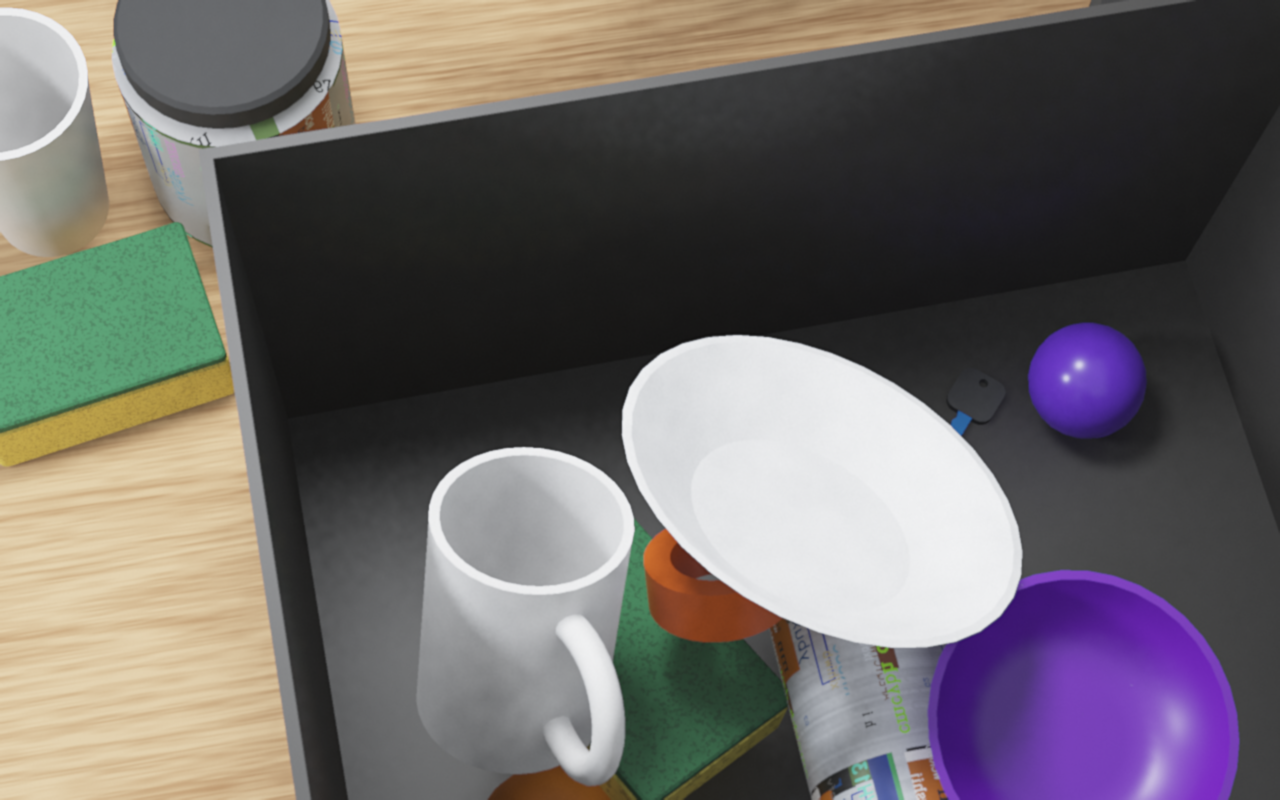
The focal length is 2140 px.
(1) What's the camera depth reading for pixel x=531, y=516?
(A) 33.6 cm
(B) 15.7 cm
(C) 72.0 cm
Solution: C
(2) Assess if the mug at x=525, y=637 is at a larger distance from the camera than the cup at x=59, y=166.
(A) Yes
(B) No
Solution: B
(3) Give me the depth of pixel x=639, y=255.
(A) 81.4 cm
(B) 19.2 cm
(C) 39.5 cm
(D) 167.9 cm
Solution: A
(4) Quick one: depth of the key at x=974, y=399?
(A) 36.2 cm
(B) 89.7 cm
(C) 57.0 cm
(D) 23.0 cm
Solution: B
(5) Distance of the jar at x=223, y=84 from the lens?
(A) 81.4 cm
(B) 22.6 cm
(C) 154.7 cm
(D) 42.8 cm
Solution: A
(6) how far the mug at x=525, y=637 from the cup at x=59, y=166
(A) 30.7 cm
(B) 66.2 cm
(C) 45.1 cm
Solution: A
